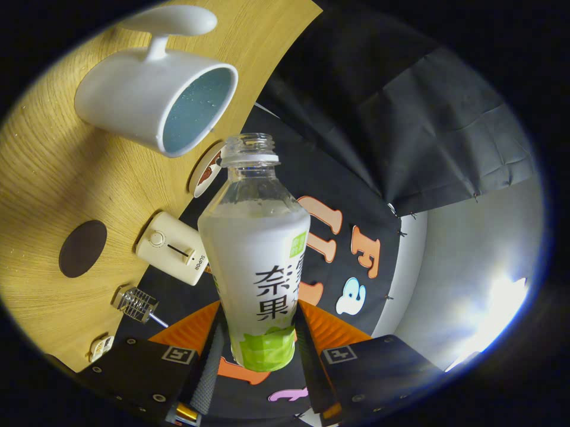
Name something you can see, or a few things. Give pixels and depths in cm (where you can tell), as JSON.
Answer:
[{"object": "dial", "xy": [158, 238], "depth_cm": 29.1}, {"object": "bottle", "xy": [256, 261], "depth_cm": 8.1}, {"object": "white cup", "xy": [155, 101]}, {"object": "bench", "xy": [48, 178]}, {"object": "dark round coaster", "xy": [82, 248]}, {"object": "metal stem", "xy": [136, 303]}]

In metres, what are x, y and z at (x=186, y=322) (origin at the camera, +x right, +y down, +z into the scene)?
(-0.058, 0.077, 0.090)

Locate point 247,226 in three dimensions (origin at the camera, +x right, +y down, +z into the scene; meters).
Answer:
(-0.015, 0.006, 0.077)

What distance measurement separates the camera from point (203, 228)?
8.3 cm

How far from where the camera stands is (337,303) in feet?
2.584

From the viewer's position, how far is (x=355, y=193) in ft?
3.515

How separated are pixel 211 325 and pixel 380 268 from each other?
1155 millimetres

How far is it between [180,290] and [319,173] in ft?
2.760

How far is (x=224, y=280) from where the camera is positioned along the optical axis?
0.294ft

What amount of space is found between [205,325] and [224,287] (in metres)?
0.035

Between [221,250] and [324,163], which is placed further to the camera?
[324,163]

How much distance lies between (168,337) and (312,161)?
3.231 feet

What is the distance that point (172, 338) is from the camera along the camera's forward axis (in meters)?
0.070

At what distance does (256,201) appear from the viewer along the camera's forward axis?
85mm

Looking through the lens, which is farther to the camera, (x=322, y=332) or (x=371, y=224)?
(x=371, y=224)

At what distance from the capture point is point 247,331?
9.7 centimetres

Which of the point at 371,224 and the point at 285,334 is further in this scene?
the point at 371,224

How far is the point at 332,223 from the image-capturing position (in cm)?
89.9
